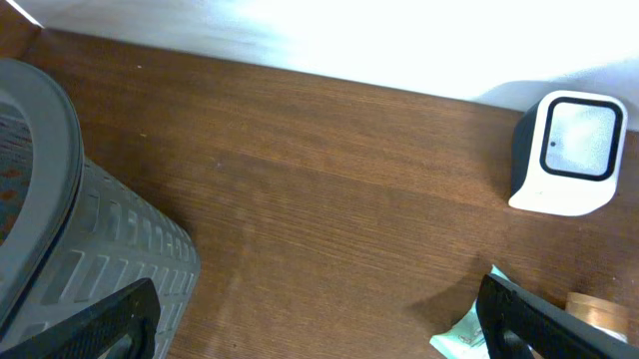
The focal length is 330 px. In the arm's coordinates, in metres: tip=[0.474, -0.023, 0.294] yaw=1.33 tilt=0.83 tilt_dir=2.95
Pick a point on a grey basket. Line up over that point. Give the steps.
Grey basket: pixel (90, 238)
Where the gripper would land: (333, 304)
Error right in the picture ~ -0.134 m
Error up in the picture ~ 0.032 m
Picture right, in the arm's axes = (cos(yaw), sin(yaw)) = (cos(1.33), sin(1.33)) = (0.238, 0.971)
Picture up, in the arm's axes = (-sin(yaw), cos(yaw)) = (-0.971, 0.238)
Move = error right * picture right + error up * picture up = -0.134 * (0.238, 0.971) + 0.032 * (-0.971, 0.238) = (-0.063, -0.122) m
New position = tip + move = (0.474, -0.023) + (-0.063, -0.122) = (0.411, -0.145) m
Distance to move = sqrt((-0.063)**2 + (-0.122)**2) = 0.137 m
Lined up to begin with (within 0.02 m)? 0.137 >= 0.02, so no
